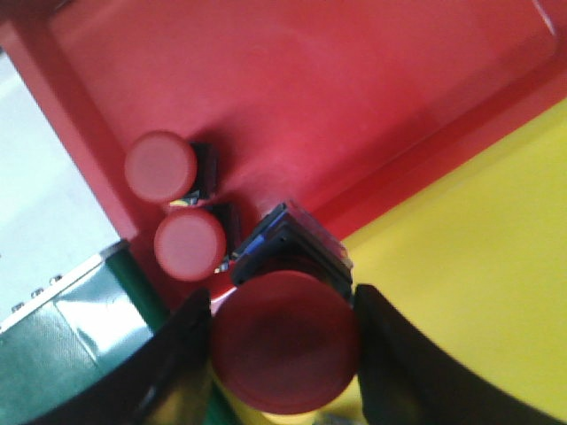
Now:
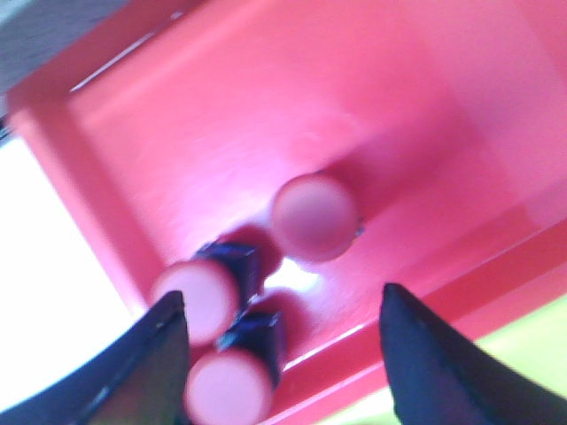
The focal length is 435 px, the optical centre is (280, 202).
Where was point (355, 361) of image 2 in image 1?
hidden
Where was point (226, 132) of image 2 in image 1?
[189, 47]
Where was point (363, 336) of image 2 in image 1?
hidden
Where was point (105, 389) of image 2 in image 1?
on the gripper
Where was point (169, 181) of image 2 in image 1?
[140, 91]
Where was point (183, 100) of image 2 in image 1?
[151, 20]
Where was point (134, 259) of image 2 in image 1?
[109, 152]
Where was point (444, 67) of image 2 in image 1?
out of view
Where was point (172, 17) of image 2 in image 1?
out of view
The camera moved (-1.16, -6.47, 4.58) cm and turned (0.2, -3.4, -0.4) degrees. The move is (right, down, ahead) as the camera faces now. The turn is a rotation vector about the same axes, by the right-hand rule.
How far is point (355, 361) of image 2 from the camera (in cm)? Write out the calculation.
Match in image 1: hidden, so can't triangulate
Depth ≈ 24.0 cm
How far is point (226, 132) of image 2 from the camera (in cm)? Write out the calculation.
Match in image 1: (189, 47)
Lens distortion: small
Without the rotation = (189, 47) rotated by (-0.2, 3.4, 0.4) degrees = (217, 50)
Disparity in y = 50 - 132 = -82 px
Pixels from centre = 50 - 202 = -152 px
Depth = (focal length × move down - pixels from centre × move ahead) / disparity = (435 × (-6.47) - (-152) × 4.58) / (-82) = (-2814.45 - (-696.16)) / (-82) = -2118.29 / (-82) = 25.8 cm
